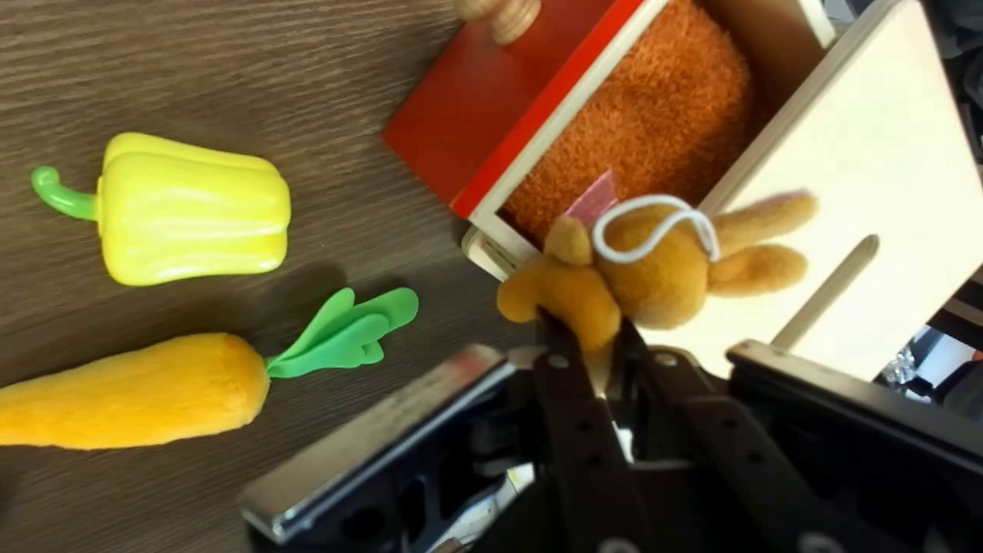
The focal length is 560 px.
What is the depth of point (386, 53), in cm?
22.6
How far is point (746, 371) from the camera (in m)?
0.12
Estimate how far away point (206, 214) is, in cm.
18.3
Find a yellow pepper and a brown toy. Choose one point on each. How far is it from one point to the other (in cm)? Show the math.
Yellow pepper: pixel (189, 204), depth ≈ 18.0 cm
Brown toy: pixel (673, 256), depth ≈ 14.9 cm
Offset in the image plane ≈ 14.6 cm
Depth offset = 18.0 - 14.9 = 3.1 cm
Distance = sqrt(offset in the image plane^2 + depth offset^2) = sqrt(14.6^2 + 3.1^2) = 14.9 cm
